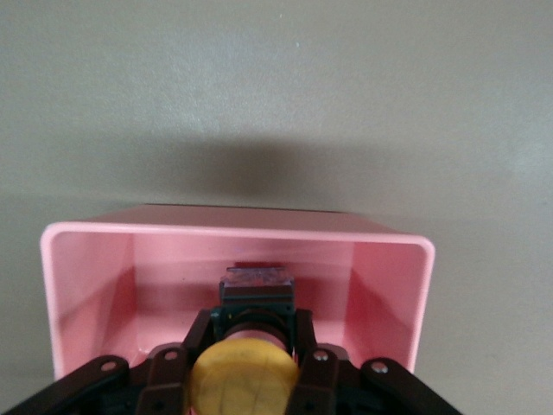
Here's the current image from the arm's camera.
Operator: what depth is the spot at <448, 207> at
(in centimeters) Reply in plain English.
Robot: Estimated at 20.7 centimetres.
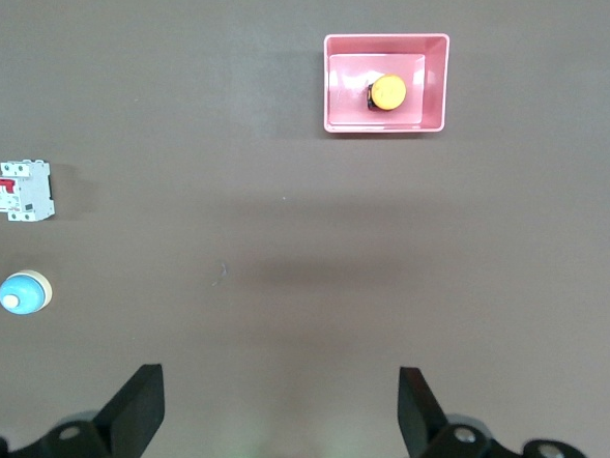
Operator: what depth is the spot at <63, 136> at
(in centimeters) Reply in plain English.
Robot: Estimated at 55.3 centimetres.
